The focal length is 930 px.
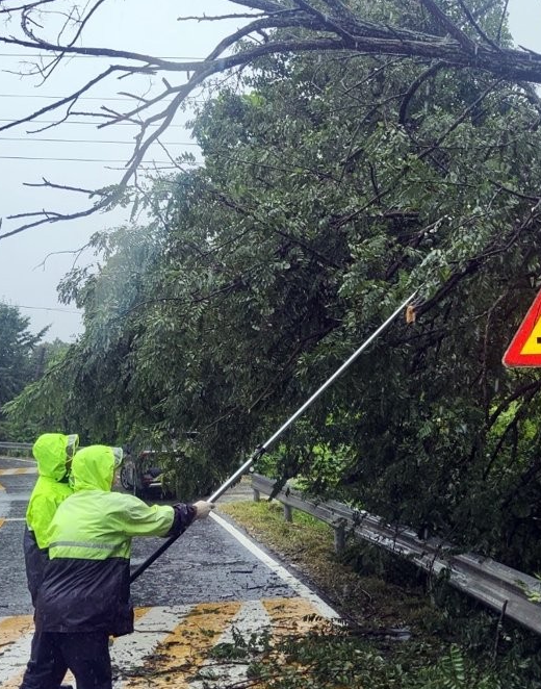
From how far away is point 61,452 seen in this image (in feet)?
18.6

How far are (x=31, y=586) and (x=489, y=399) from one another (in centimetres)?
329

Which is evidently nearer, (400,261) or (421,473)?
(400,261)

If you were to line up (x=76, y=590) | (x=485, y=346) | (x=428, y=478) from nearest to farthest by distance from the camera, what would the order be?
(x=76, y=590), (x=485, y=346), (x=428, y=478)

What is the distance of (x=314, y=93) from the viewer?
989 centimetres

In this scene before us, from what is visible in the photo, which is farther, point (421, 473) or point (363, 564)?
point (363, 564)

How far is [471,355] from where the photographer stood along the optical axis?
615cm

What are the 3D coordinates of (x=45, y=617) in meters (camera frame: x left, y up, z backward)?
(1.09, -1.32, -4.61)

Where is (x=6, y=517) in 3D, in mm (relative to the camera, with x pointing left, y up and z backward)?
(4405, -2880, -15784)

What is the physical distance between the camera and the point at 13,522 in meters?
15.0

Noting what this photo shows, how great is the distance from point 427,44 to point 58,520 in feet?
10.8

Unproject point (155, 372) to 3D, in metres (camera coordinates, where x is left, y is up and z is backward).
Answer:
(0.93, -0.22, -7.58)

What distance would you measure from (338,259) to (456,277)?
1310 millimetres

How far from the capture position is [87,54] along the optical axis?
4.46 metres

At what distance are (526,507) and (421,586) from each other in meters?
2.23

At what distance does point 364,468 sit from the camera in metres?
7.30

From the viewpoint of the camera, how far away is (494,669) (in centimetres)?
534

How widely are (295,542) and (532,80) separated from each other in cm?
790

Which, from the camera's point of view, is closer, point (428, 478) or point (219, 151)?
point (428, 478)

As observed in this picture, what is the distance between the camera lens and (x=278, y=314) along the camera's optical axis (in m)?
6.54

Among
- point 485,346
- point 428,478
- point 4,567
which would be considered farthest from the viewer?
point 4,567

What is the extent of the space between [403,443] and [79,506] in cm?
296

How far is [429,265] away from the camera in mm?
4916
